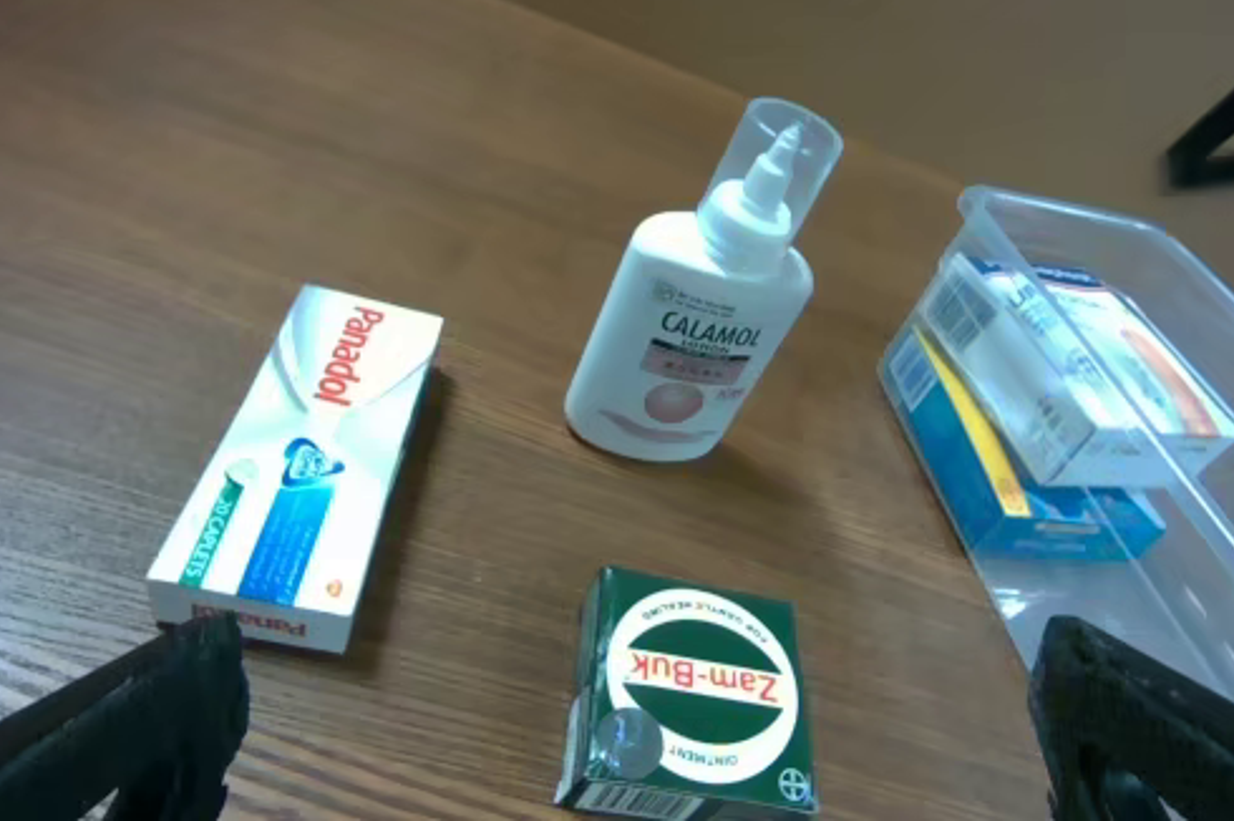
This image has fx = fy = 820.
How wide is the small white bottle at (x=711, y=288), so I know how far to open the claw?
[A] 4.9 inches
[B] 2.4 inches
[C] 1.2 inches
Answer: [B] 2.4 inches
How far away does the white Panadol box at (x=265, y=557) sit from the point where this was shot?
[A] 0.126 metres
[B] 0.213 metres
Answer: [B] 0.213 metres
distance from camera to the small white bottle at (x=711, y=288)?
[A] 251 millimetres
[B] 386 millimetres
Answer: [A] 251 millimetres
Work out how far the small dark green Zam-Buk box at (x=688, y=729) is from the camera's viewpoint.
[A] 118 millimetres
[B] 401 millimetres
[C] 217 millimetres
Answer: [C] 217 millimetres
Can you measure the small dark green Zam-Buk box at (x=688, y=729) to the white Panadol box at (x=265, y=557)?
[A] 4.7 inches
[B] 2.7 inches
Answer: [A] 4.7 inches
